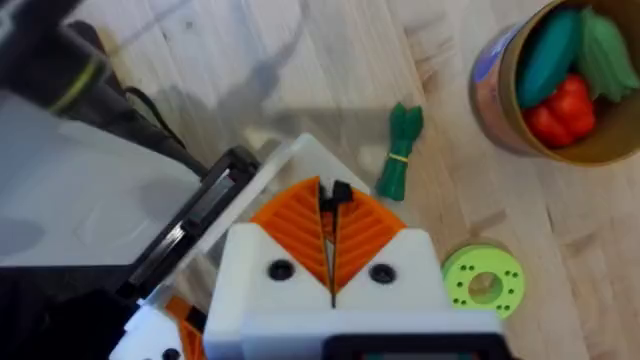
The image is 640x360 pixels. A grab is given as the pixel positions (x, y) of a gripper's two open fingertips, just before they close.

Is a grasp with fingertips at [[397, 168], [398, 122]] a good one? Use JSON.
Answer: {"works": false, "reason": "too_narrow"}

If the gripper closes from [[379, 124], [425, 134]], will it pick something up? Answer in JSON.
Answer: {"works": true}

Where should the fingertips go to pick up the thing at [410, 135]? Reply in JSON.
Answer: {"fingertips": [[378, 147], [417, 155]]}

